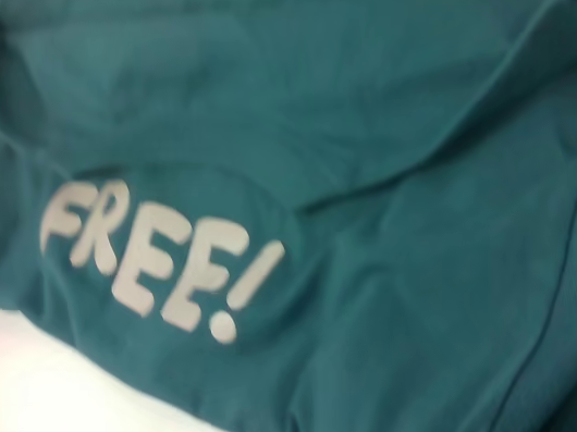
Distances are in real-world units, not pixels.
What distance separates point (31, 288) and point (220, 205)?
0.134 metres

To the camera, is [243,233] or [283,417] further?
[243,233]

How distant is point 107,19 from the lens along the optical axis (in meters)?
0.396

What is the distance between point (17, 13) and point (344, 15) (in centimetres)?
26.9

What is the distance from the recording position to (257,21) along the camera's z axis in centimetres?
31.9

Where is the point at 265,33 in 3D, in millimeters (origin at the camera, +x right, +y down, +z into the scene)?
(-11, -86, 314)

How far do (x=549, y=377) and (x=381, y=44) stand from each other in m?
0.144

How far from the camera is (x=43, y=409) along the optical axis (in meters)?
0.366

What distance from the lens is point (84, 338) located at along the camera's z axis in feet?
1.089

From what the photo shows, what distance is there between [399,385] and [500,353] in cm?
3.7

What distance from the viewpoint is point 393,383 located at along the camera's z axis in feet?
0.775

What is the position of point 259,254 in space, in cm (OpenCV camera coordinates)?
(-1.3, 1.7, 28.8)

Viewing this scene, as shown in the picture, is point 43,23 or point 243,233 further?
point 43,23

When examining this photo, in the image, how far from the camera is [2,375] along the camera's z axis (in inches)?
15.49

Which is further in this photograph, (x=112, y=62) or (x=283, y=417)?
(x=112, y=62)

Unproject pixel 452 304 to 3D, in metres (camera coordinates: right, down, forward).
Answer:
(0.059, 0.032, 0.238)

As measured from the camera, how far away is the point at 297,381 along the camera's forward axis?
0.862 ft

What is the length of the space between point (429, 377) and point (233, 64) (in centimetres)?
17.7

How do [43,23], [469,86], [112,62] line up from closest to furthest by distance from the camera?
[469,86]
[112,62]
[43,23]

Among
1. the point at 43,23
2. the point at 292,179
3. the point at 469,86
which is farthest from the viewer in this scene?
the point at 43,23

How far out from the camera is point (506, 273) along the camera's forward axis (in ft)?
0.757

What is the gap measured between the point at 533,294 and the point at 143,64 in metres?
0.235

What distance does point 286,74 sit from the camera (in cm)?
30.3
